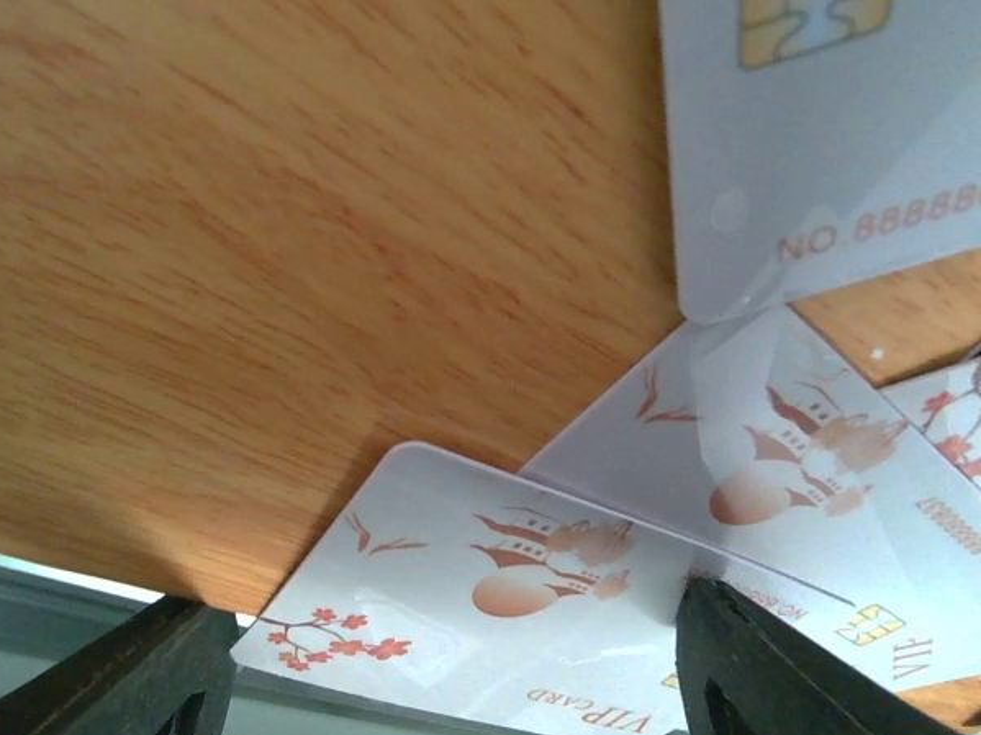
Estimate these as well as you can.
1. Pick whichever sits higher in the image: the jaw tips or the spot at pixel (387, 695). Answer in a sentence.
The jaw tips are higher in the image.
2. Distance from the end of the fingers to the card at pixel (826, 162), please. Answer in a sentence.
The gap is 0.074 m.
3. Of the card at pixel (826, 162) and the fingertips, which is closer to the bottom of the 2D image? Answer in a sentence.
The fingertips are nearer the bottom of the 2D image than the card at pixel (826, 162).
